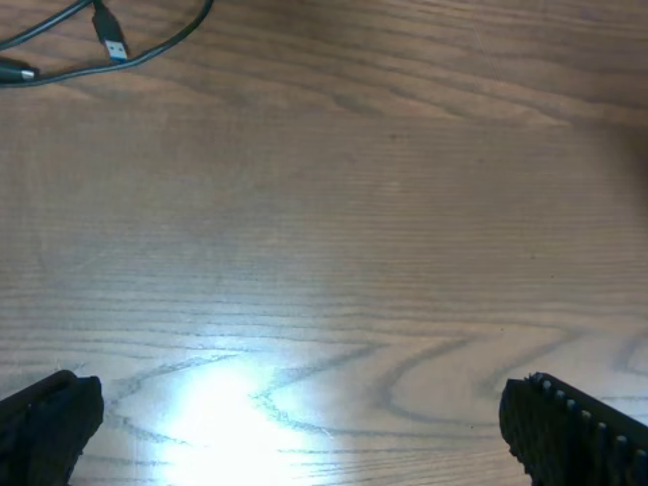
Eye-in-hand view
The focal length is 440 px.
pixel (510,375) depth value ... 39 cm
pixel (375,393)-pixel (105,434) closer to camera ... Pixel (105,434)
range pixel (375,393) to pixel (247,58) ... 27 cm
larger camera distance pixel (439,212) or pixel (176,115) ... Pixel (439,212)
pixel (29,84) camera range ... 27 cm
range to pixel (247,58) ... 31 cm
